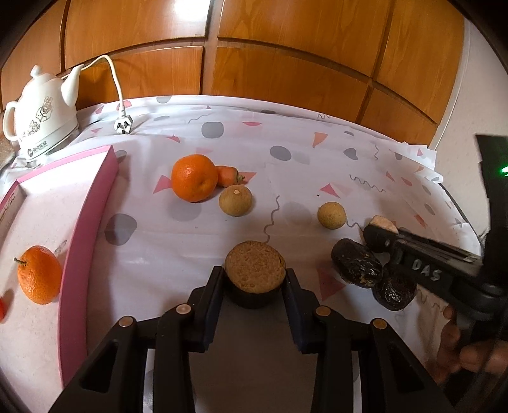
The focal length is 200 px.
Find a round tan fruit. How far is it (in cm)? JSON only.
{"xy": [331, 215], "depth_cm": 16.5}
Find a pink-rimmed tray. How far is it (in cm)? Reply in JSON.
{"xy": [86, 222], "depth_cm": 9.9}
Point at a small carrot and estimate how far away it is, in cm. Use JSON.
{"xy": [228, 175], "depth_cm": 17.5}
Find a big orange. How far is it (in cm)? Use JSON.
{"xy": [194, 178], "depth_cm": 14.5}
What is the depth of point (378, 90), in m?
0.33
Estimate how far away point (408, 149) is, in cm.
39.3
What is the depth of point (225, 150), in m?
0.23
